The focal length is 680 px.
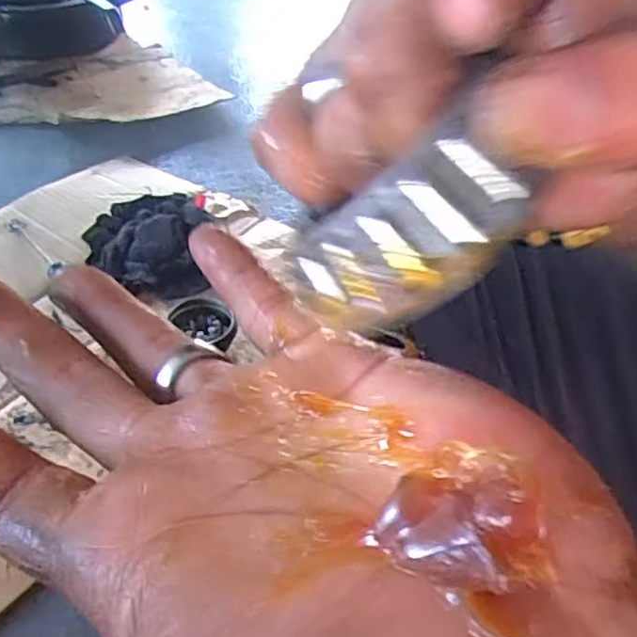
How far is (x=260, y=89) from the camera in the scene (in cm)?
121.0

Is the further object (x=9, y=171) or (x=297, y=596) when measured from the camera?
(x=9, y=171)

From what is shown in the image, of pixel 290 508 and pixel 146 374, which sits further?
pixel 146 374

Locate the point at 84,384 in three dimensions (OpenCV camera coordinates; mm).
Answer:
(-59, 17, 172)

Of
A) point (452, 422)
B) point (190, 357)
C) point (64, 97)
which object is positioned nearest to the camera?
point (452, 422)

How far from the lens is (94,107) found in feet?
3.660

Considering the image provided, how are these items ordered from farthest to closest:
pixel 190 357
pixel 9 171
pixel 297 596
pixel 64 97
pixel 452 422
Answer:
pixel 64 97, pixel 9 171, pixel 190 357, pixel 452 422, pixel 297 596

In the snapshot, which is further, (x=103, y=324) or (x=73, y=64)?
(x=73, y=64)

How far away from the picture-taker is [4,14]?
1157mm

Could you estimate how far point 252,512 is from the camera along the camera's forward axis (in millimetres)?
131

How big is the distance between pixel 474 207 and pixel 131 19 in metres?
1.548

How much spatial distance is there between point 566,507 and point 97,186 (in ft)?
2.966

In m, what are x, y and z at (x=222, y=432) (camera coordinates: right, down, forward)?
(-0.021, 0.025, 0.151)

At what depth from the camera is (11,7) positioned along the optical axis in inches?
45.46

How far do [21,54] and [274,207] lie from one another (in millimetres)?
682

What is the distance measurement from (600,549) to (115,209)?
0.843 meters

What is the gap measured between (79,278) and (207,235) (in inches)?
1.55

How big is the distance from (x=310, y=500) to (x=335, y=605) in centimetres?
2.5

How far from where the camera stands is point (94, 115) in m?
1.073

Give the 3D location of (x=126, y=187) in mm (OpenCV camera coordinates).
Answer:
(-265, -181, 935)

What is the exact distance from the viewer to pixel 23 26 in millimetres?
1187

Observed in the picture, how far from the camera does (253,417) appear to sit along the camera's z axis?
0.152 meters

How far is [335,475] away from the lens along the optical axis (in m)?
0.133
